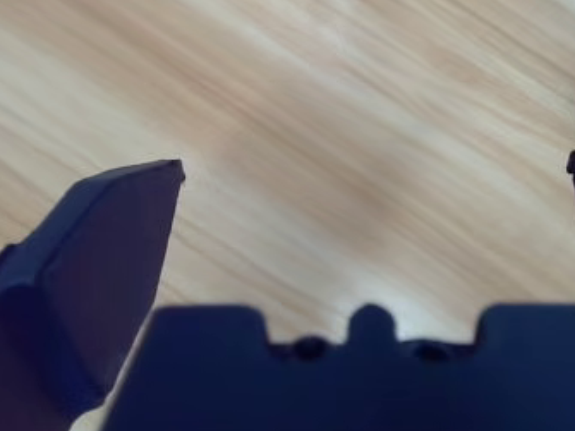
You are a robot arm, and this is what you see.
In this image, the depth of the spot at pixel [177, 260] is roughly 32.3 centimeters.
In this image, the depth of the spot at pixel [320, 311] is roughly 31.4 centimeters.
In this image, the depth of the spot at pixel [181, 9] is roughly 34.1 centimeters.
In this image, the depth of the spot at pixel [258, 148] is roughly 32.8 centimeters.
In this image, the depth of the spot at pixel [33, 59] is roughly 34.4 centimeters.
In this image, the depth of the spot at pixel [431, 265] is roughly 31.2 centimeters.
